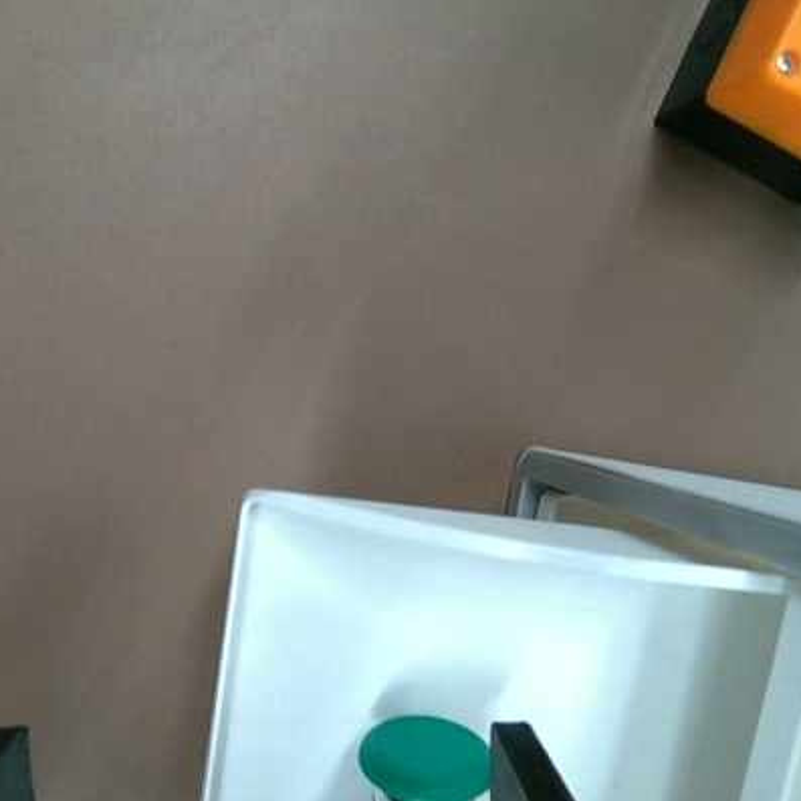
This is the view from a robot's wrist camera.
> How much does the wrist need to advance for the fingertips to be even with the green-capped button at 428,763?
4.8 centimeters
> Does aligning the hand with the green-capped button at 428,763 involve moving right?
yes
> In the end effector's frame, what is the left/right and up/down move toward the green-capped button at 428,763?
4.4 centimeters right, then 3.2 centimeters down
